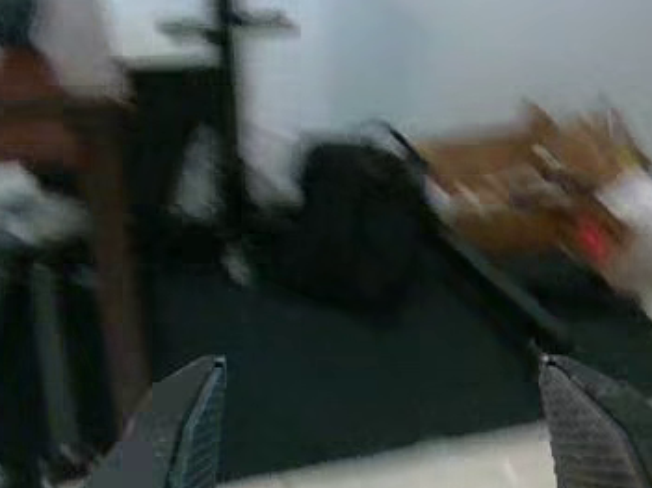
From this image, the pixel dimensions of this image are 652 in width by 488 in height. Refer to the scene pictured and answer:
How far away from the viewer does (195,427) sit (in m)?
0.09

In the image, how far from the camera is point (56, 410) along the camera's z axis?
3.463 ft

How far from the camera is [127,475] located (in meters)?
0.08

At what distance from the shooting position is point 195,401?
0.09 meters
